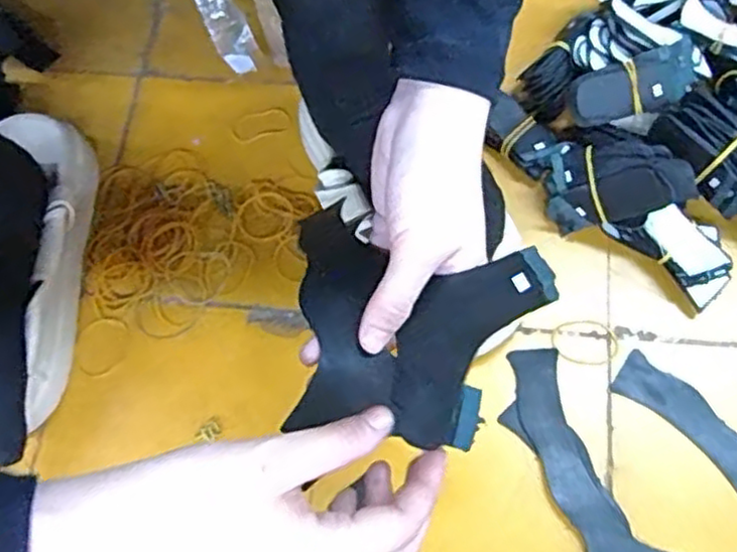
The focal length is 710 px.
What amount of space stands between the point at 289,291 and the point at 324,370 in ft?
0.685

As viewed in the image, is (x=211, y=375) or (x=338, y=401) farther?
(x=211, y=375)

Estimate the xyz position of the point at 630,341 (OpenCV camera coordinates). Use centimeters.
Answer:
(18.8, 4.7, 50.2)

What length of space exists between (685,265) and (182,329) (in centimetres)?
36.5

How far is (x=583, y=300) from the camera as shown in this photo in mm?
514

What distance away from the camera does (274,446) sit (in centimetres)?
28.1

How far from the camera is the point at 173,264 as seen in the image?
1.809ft

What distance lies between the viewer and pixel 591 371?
49.7cm

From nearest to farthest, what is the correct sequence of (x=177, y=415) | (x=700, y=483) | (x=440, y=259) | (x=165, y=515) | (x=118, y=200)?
1. (x=165, y=515)
2. (x=440, y=259)
3. (x=700, y=483)
4. (x=177, y=415)
5. (x=118, y=200)

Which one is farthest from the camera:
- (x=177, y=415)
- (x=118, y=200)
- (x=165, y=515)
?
(x=118, y=200)

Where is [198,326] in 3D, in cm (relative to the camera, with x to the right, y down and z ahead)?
(-12.6, 3.8, 53.8)

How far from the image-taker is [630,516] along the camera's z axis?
45.8cm

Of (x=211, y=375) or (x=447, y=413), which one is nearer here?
(x=447, y=413)

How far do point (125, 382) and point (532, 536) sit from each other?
30.7cm

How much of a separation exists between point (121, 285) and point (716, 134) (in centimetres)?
44.4

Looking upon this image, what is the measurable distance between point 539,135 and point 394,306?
0.928ft

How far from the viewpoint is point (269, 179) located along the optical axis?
22.68 inches

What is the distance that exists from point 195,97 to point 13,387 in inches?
10.92

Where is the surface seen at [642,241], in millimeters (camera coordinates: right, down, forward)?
(201, -25, 515)

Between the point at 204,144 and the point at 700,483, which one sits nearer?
the point at 700,483

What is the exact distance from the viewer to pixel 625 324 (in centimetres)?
50.6

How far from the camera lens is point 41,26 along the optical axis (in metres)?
0.638

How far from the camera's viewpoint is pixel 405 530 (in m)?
0.285
